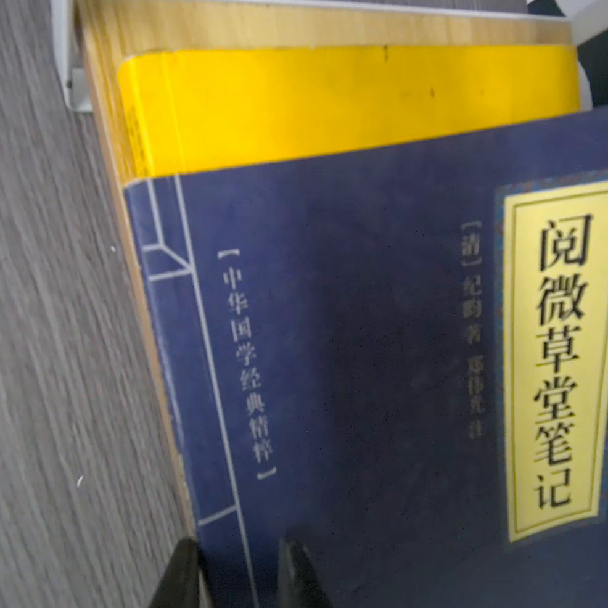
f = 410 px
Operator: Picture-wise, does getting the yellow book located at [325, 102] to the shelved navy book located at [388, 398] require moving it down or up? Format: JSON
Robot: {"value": "down"}
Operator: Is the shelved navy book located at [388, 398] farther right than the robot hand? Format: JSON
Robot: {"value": true}
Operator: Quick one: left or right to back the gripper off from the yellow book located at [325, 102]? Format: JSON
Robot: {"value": "left"}
